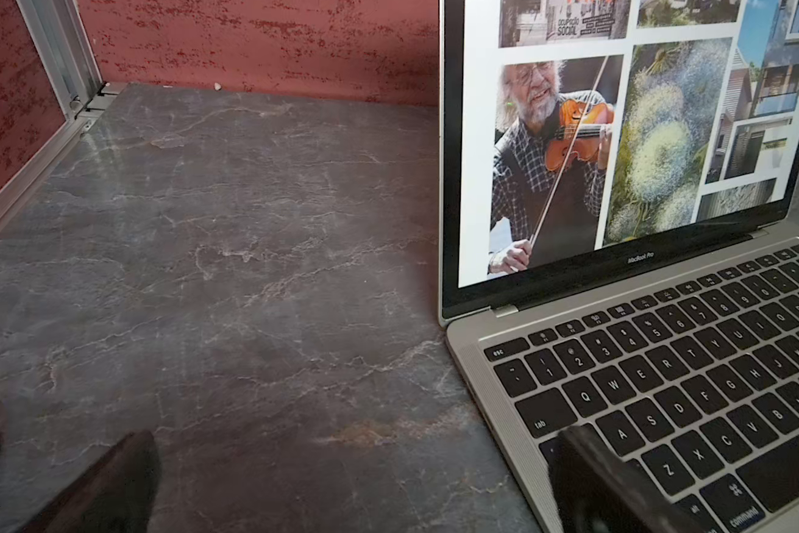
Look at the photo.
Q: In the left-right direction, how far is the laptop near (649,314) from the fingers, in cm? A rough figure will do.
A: My estimate is 18 centimeters to the right.
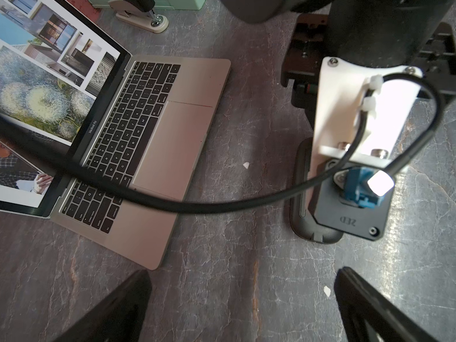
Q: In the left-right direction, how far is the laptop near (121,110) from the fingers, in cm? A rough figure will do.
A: My estimate is 21 centimeters to the left.
